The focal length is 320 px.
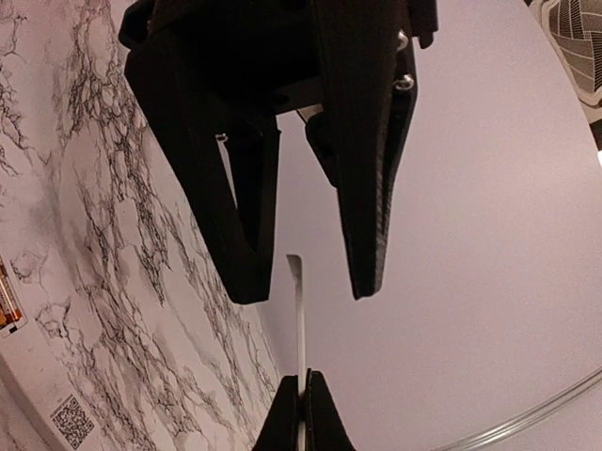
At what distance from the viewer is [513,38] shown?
609 mm

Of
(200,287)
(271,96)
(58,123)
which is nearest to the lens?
(271,96)

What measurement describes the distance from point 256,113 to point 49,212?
205 millimetres

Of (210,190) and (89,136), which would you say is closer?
(210,190)

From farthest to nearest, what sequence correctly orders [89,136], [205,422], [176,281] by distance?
[176,281]
[205,422]
[89,136]

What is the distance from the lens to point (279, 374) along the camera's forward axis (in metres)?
0.634

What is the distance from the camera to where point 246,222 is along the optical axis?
0.339 ft

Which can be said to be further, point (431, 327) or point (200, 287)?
point (431, 327)

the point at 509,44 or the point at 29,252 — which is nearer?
the point at 29,252

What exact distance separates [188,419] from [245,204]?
298mm

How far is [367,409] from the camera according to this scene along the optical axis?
64.5 cm

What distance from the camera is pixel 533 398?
0.587 metres

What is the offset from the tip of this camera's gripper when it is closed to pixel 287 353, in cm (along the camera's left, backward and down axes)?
(1.6, -57.0, 23.1)

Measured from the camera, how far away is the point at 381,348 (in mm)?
647

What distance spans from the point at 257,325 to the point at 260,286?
0.548 metres

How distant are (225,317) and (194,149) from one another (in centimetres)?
44.5

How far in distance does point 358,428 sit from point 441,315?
0.329 m

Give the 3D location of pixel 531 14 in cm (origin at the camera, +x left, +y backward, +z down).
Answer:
(-66.2, -59.7, -58.1)

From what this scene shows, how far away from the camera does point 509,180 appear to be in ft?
2.020

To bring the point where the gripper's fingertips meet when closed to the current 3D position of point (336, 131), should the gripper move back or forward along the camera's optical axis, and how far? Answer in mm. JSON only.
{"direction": "back", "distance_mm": 28}

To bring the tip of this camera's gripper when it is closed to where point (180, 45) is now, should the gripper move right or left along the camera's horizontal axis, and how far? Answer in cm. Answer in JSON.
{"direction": "left", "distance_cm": 3.3}

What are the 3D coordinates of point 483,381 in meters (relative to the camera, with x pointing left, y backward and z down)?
(-0.449, -0.612, 0.372)

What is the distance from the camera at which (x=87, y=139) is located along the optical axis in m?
0.276

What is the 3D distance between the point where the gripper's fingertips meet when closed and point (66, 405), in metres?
0.162

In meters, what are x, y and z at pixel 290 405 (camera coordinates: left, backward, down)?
(0.001, -0.072, 0.046)

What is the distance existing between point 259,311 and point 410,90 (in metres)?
0.633

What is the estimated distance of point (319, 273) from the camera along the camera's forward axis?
668 millimetres
